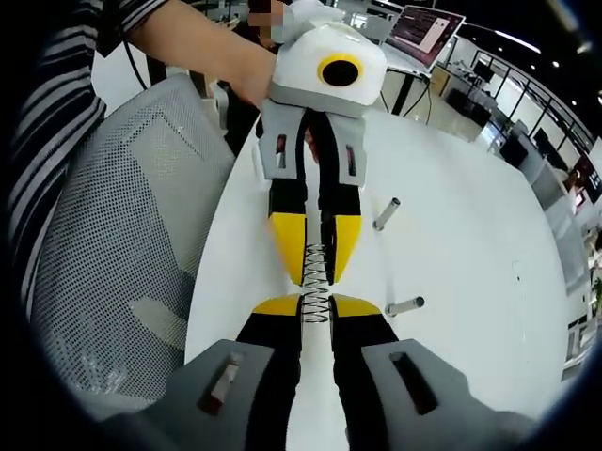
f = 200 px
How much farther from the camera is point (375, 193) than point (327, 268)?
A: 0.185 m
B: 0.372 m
A
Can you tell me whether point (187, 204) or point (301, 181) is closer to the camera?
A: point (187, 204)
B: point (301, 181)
B
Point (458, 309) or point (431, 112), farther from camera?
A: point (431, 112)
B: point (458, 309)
A
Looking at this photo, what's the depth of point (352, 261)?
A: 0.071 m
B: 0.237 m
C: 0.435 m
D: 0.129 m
B
